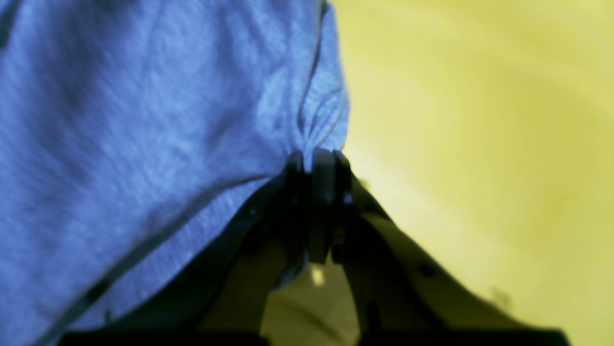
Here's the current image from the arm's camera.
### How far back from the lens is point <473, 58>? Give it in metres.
~0.130 metres

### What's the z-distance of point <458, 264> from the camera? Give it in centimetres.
~12.5 centimetres

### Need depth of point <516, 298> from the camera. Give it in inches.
~4.9 inches

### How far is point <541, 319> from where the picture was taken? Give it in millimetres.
~124 millimetres

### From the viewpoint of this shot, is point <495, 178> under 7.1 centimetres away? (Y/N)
N

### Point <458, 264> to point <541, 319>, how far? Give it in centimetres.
~4.8 centimetres

